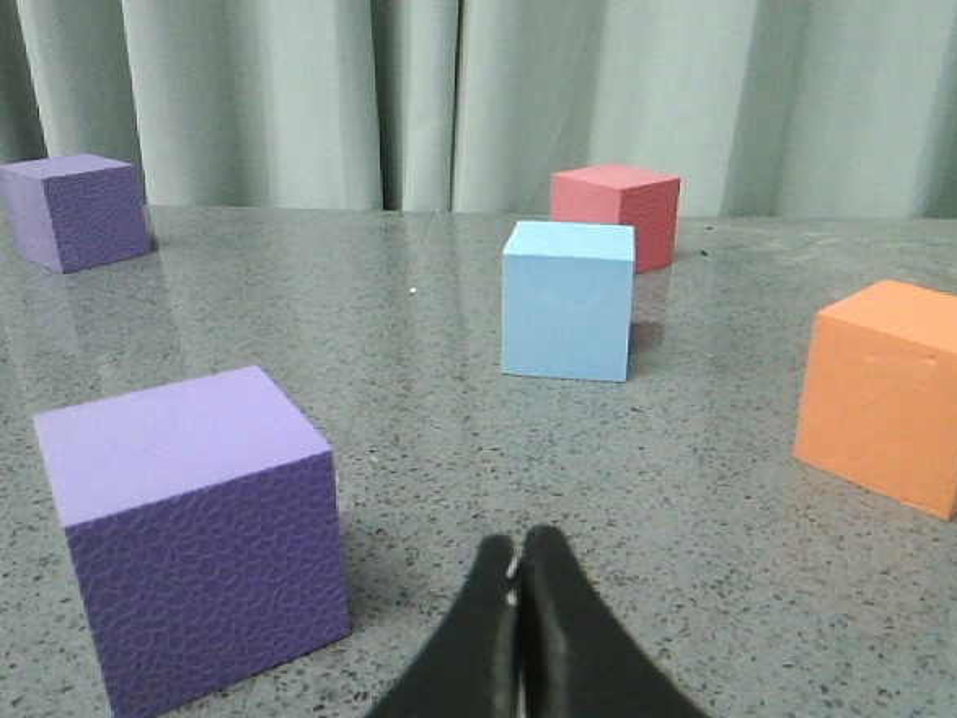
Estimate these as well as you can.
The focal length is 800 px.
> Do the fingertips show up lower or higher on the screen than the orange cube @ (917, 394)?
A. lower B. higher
A.
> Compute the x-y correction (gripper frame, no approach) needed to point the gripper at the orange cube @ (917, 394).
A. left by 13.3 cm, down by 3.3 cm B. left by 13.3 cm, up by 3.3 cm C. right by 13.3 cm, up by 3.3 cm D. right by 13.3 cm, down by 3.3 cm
D.
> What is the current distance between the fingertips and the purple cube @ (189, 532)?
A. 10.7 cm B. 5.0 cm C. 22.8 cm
A.
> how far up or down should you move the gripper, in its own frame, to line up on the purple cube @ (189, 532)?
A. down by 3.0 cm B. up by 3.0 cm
A.
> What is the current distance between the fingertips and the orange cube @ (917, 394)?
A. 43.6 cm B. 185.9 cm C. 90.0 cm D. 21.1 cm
D.
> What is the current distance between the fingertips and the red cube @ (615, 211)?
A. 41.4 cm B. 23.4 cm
A.
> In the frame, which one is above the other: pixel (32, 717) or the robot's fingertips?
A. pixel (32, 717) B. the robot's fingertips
B.
